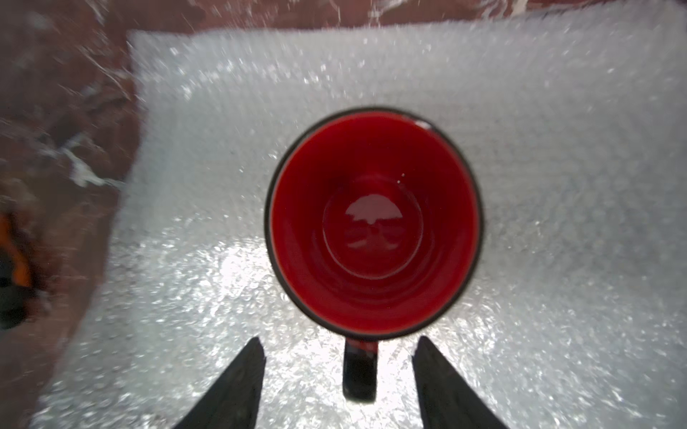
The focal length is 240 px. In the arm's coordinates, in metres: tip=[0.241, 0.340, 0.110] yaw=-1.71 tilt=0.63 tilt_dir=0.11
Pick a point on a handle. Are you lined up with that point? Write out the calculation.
Handle: pixel (359, 372)
Going straight down, the gripper lands at: (342, 340)
Gap right in the image ~ 0.008 m
Gap up in the image ~ -0.012 m
Image right, in the arm's axes = (cos(yaw), sin(yaw)) = (cos(-1.71), sin(-1.71)) = (-0.139, -0.990)
Image up, in the arm's axes = (-sin(yaw), cos(yaw)) = (0.990, -0.139)
Move = gap right * image right + gap up * image up = 0.008 * (-0.139, -0.990) + (-0.012) * (0.990, -0.139) = (-0.013, -0.006) m
Target = tip + move = (0.241, 0.340) + (-0.013, -0.006) = (0.228, 0.334) m
Length of the move = sqrt((-0.013)**2 + (-0.006)**2) = 0.014 m
Lined up (within 0.02 m)? 0.014 < 0.02, so yes
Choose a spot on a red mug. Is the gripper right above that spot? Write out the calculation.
Red mug: pixel (374, 222)
Going straight down, the gripper lands at: (342, 340)
Gap right in the image ~ 0.013 m
Gap up in the image ~ 0.053 m
Image right, in the arm's axes = (cos(yaw), sin(yaw)) = (cos(-1.71), sin(-1.71)) = (-0.139, -0.990)
Image up, in the arm's axes = (-sin(yaw), cos(yaw)) = (0.990, -0.139)
Move = gap right * image right + gap up * image up = 0.013 * (-0.139, -0.990) + 0.053 * (0.990, -0.139) = (0.051, -0.020) m
Target = tip + move = (0.241, 0.340) + (0.051, -0.020) = (0.292, 0.320) m
Length of the move = sqrt(0.051**2 + (-0.020)**2) = 0.055 m
Lined up (within 0.02 m)? 0.055 >= 0.02, so no
